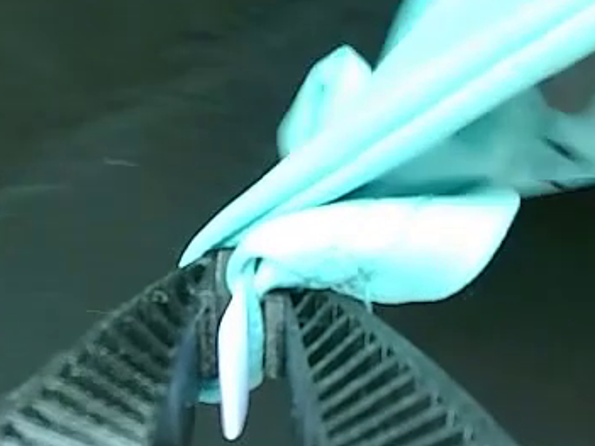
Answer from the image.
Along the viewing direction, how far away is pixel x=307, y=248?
0.12 metres

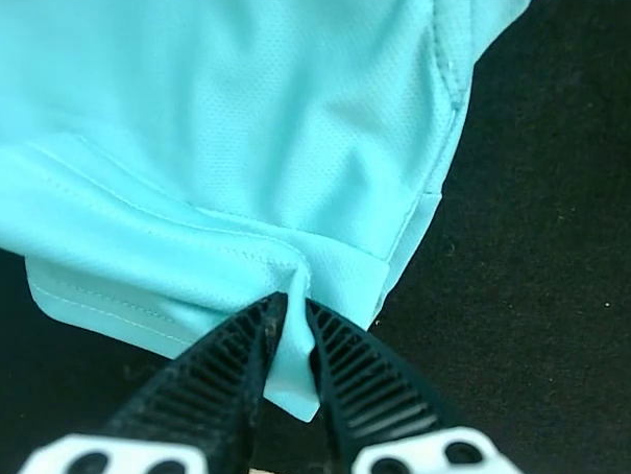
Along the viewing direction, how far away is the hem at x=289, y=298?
0.13 metres

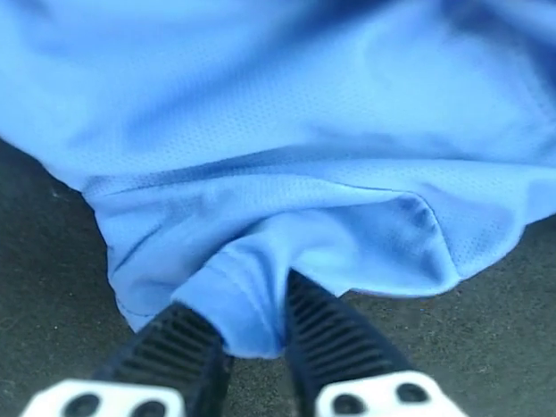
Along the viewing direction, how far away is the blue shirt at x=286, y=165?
0.13 metres

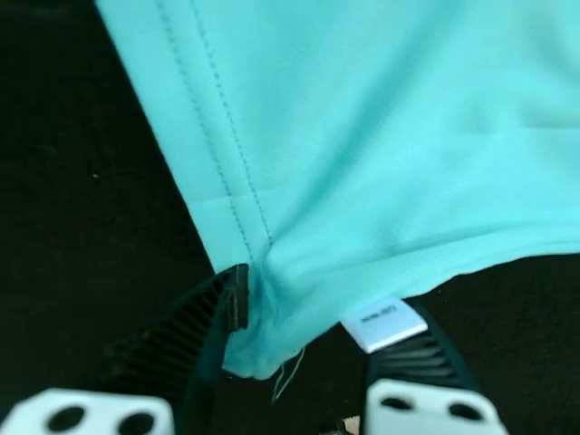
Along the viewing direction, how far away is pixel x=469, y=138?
0.12 metres

